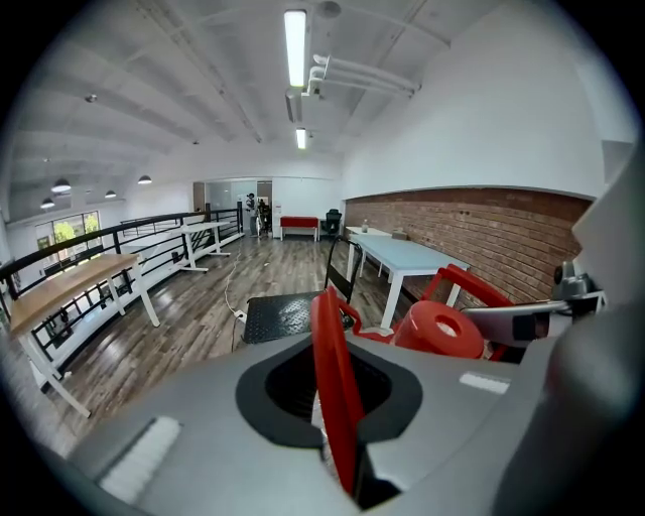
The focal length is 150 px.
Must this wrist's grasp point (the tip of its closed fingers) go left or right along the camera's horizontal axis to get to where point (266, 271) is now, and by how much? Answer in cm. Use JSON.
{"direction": "left", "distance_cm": 61.8}

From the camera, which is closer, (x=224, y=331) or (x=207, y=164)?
(x=224, y=331)

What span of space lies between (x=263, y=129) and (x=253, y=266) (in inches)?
103.79

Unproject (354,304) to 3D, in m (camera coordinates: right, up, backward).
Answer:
(0.245, -0.340, -1.119)

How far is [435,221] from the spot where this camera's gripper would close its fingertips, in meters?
1.17

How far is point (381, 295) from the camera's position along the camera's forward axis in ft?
4.09

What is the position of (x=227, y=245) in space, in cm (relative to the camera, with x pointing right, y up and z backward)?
(-172.7, 28.1, -246.6)

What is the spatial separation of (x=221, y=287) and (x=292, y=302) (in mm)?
760

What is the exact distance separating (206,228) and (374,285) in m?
1.89

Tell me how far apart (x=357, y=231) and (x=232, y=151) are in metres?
3.46

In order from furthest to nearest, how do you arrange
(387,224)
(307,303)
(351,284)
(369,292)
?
(387,224) > (369,292) > (307,303) > (351,284)

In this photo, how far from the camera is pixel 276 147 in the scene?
109.97 inches

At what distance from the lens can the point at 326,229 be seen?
122.63 inches

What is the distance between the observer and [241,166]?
2852 millimetres

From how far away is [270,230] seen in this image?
11.857 feet

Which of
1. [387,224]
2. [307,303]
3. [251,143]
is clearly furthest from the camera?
[251,143]

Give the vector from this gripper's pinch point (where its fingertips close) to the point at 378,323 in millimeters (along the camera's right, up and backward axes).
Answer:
(365, -362, -819)

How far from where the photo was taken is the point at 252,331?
673mm

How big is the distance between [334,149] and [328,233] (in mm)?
1908

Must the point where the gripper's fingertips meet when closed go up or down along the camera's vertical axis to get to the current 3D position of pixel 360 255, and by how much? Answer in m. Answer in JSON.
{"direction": "up", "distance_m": 0.078}

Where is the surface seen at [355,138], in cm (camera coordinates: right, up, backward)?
(57.6, 215.4, -219.1)

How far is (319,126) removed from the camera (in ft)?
6.53

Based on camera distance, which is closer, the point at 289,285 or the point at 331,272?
the point at 331,272

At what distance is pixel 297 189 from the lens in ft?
10.31

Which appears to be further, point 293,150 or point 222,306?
point 293,150

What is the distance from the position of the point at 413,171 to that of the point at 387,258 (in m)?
0.84

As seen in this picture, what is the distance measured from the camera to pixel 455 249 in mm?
750
